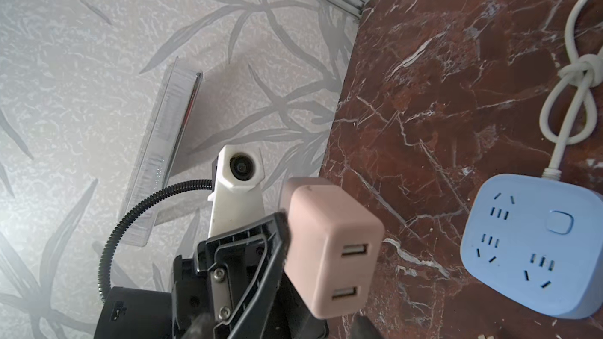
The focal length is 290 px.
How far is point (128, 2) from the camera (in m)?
0.625
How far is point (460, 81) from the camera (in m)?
0.383
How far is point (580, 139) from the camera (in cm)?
24.6
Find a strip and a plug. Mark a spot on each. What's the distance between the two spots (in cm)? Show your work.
Strip: pixel (539, 247), depth: about 23.2 cm
Plug: pixel (325, 247), depth: about 10.3 cm
Gap across the image: about 19.7 cm
Depth gap = 23.2 - 10.3 = 12.9 cm
Distance = sqrt(gap across the image^2 + depth gap^2) = sqrt(19.7^2 + 12.9^2) = 23.5 cm
